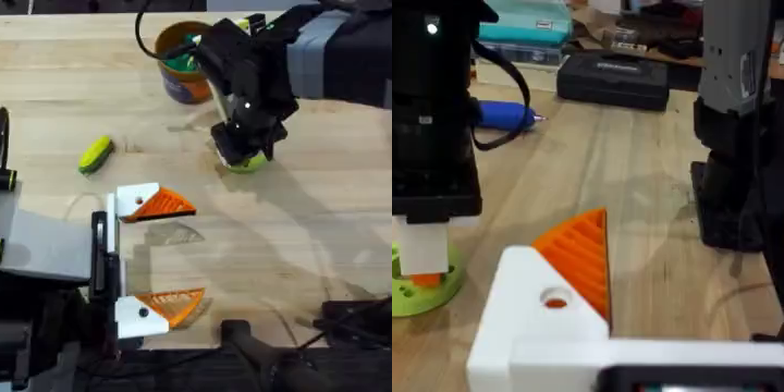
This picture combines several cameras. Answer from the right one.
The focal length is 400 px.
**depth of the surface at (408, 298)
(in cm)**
It's about 34.3 centimetres away.

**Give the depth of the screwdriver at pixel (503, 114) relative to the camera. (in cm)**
Somewhere near 67.7 centimetres.

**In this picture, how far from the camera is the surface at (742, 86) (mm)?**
It's about 404 millimetres away.

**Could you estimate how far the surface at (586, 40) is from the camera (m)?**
The depth is 1.189 metres.

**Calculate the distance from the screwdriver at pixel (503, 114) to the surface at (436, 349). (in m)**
Looks like 0.437 metres.

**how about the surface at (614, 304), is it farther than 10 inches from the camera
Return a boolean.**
True

